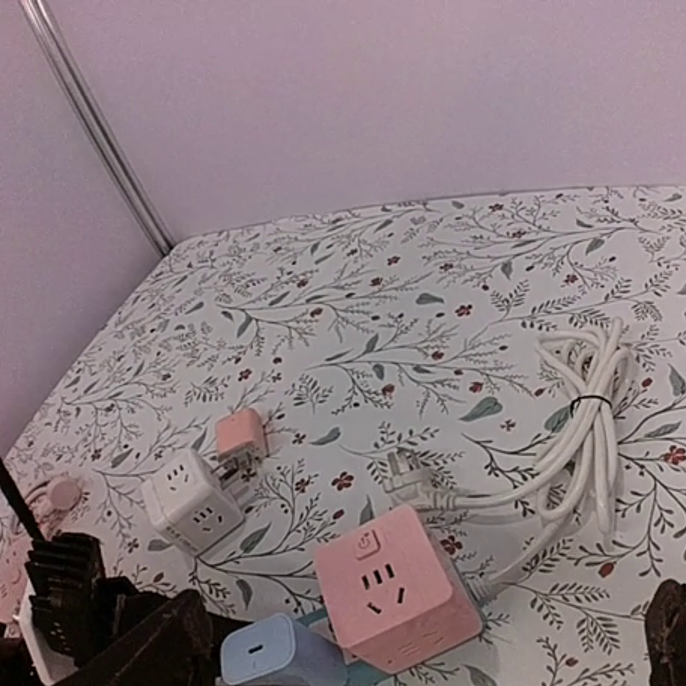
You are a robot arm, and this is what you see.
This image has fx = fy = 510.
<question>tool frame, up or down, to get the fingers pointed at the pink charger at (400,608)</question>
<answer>Down.</answer>
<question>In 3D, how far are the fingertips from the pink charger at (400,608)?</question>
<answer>5.1 inches.</answer>
